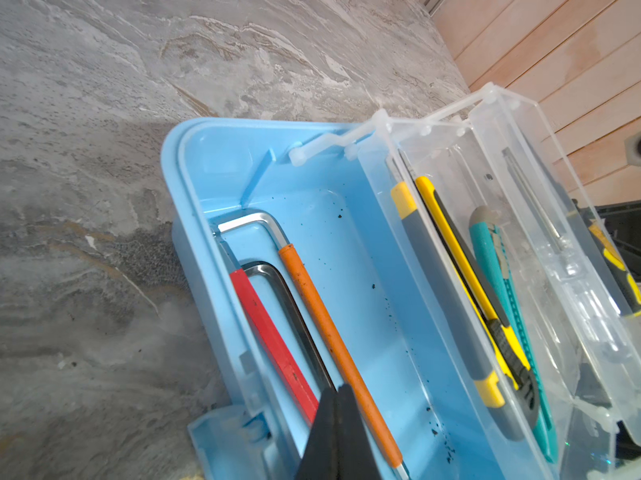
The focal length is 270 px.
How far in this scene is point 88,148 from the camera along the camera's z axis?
0.161m

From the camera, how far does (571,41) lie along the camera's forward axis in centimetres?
49.9

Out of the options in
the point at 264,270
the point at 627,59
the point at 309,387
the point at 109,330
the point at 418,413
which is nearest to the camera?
the point at 109,330

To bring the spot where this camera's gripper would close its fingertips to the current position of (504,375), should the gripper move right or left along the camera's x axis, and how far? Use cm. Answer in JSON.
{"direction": "right", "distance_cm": 9.0}

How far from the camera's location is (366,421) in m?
0.178

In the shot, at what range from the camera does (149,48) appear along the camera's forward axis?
0.203m

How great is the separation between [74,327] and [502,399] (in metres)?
0.209

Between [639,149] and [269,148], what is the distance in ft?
1.192

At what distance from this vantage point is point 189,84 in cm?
20.9

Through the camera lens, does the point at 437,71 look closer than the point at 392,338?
No

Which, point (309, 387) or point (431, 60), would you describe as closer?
point (309, 387)

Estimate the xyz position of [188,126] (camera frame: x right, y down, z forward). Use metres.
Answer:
(-0.058, -0.047, 0.125)

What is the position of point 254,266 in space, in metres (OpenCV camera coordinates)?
(-0.043, 0.017, 0.180)

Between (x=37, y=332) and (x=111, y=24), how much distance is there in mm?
189

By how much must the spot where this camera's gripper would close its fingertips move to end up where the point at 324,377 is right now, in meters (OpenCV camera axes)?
(-0.002, 0.031, 0.082)

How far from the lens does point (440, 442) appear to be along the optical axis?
20.5 centimetres

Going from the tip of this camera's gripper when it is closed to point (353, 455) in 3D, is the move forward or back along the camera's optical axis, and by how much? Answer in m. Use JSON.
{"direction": "back", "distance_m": 0.030}

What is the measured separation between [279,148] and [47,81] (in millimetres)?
132

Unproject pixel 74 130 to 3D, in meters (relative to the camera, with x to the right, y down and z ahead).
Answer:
(-0.136, -0.057, 0.160)

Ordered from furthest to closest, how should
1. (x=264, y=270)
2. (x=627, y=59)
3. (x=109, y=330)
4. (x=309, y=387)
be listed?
1. (x=627, y=59)
2. (x=264, y=270)
3. (x=309, y=387)
4. (x=109, y=330)

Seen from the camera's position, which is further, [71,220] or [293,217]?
[293,217]

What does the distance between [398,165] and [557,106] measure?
2.048 feet

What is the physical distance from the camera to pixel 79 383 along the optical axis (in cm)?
12.5

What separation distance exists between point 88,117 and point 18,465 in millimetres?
159

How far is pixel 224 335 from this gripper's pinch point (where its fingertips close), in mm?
45

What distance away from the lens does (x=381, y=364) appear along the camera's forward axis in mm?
203

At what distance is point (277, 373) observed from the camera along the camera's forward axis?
6.36 inches
